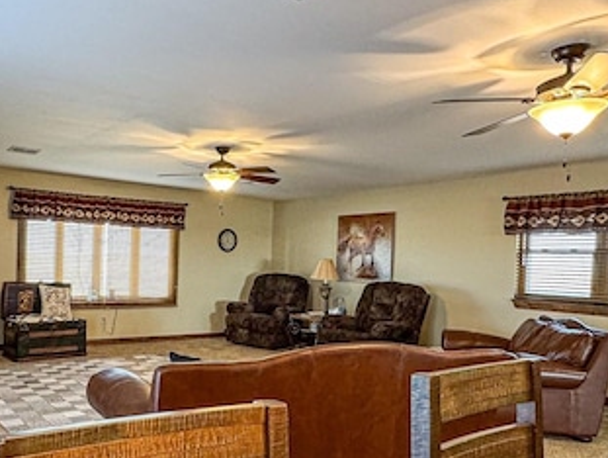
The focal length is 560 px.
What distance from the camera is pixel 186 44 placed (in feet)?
9.52

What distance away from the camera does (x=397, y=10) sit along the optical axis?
104 inches

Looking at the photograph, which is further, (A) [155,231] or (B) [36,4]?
(A) [155,231]

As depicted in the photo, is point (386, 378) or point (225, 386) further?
point (386, 378)

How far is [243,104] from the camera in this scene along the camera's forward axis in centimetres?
400

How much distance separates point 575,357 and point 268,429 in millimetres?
4196

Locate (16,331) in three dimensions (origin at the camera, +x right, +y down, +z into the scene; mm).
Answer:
(-3247, 1154, 5812)

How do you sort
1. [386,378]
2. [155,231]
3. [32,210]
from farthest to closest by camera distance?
[155,231] > [32,210] > [386,378]

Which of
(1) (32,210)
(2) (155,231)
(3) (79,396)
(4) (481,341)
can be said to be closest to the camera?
(3) (79,396)

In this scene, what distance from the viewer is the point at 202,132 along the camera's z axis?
4769mm

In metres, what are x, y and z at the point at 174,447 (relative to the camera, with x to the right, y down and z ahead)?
(-0.20, 0.34, 0.83)

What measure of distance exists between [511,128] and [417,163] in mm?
1530

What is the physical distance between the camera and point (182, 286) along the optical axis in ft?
27.0

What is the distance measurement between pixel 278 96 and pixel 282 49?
81cm

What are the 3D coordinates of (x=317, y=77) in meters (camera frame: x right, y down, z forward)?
(0.05, -0.88, 3.45)

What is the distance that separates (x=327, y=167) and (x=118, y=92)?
3.12 m

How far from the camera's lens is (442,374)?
1.24 metres

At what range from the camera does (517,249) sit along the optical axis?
22.0 feet

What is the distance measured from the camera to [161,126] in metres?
4.55

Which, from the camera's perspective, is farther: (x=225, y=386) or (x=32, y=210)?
(x=32, y=210)

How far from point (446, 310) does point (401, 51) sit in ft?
15.5

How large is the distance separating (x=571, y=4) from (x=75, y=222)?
6103mm

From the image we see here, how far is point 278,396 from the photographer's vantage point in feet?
7.85
